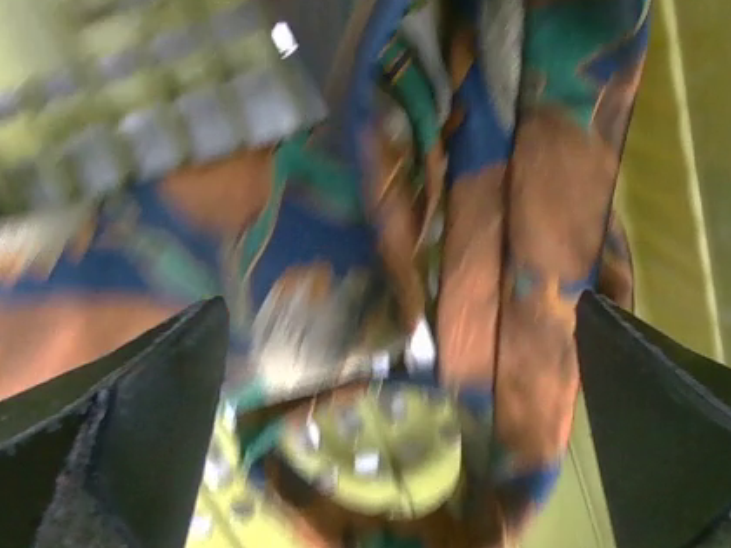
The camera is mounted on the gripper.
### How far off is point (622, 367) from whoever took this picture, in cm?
11.6

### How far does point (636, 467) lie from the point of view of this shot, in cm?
11.0

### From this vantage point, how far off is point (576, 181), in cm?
16.2

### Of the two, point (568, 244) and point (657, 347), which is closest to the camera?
point (657, 347)

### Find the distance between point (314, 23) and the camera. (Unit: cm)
10.5

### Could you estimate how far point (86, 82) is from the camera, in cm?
17.6

